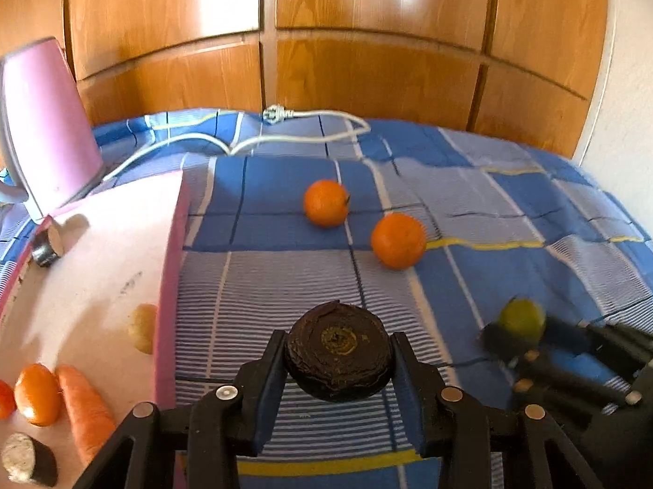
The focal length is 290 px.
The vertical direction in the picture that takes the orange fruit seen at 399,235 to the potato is down.
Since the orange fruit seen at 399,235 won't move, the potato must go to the right in the image to meet it.
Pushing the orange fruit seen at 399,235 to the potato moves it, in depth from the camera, closer
